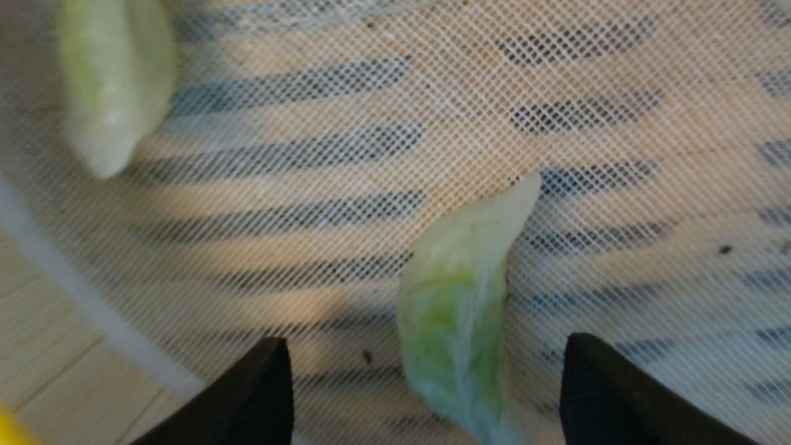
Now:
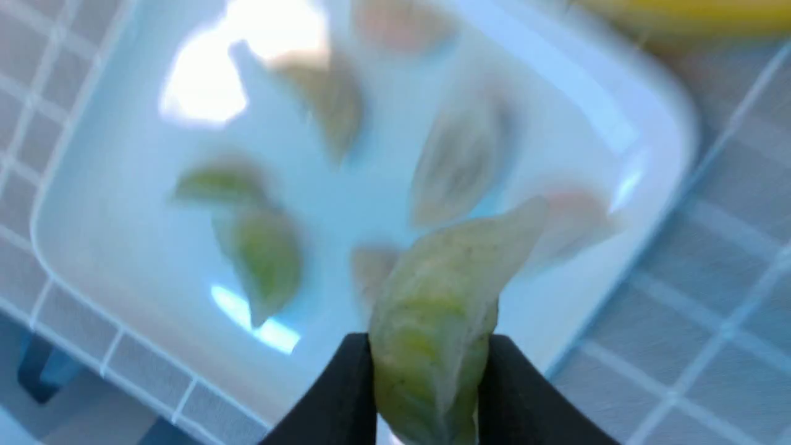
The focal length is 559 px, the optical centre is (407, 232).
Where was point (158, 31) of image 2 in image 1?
out of view
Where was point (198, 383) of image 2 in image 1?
out of view
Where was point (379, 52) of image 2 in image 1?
out of view
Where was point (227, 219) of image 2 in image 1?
out of view
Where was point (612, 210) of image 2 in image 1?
out of view
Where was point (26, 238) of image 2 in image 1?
out of view
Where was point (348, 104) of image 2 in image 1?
out of view
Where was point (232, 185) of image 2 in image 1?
out of view
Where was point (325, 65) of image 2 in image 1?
out of view
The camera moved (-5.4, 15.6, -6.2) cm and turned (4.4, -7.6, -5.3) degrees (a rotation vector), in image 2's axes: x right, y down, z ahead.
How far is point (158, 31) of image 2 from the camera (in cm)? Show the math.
Match in image 1: out of view, so can't triangulate
Depth by eye ≈ 26.2 cm
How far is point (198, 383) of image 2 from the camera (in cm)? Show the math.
Match in image 1: out of view, so can't triangulate
Depth by eye ≈ 29.9 cm
